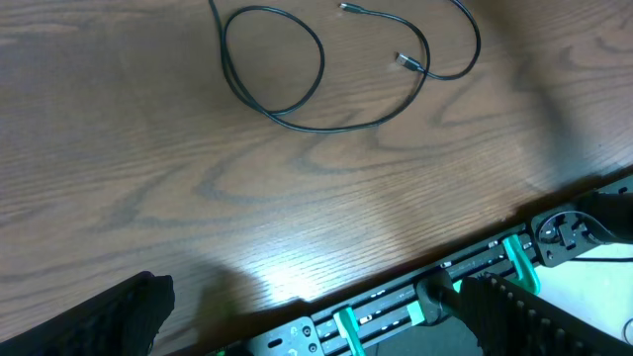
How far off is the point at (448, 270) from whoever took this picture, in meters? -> Close to 0.388 m.
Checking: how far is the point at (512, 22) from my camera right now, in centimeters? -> Around 46.2 cm.
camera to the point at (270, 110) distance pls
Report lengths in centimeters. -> Around 38.5 cm.
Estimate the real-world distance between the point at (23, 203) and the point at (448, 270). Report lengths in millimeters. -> I get 474 mm.
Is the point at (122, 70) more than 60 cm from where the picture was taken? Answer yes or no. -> No
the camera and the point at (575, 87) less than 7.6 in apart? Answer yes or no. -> No
